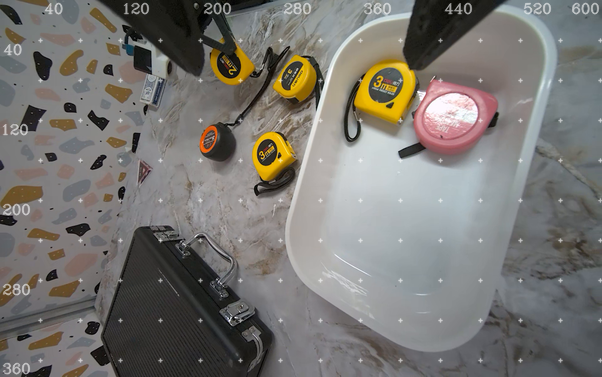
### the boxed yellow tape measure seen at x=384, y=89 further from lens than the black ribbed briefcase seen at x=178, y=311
Nope.

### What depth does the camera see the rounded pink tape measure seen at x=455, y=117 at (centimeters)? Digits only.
19.1

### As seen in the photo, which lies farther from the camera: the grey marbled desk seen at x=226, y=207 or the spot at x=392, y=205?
grey marbled desk seen at x=226, y=207

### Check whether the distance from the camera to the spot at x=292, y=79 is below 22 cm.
Nope.

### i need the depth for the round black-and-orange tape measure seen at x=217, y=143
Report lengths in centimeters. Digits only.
33.4

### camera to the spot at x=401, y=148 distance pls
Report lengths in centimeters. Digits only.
23.1

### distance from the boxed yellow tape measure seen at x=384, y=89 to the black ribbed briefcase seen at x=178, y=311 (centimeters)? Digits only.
36.3

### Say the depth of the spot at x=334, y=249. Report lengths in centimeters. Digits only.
25.2

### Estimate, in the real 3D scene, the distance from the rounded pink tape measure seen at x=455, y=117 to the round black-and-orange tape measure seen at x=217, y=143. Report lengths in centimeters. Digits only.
30.9

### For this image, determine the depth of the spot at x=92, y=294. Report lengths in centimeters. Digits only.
59.7

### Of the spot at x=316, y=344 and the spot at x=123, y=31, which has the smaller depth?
spot at x=316, y=344

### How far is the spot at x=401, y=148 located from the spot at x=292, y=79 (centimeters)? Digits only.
16.7

